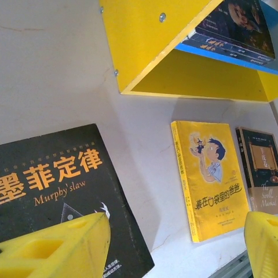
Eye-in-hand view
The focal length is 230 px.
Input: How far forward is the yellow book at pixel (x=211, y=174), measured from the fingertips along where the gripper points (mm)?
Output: 286mm
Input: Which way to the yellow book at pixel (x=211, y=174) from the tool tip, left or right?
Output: Right
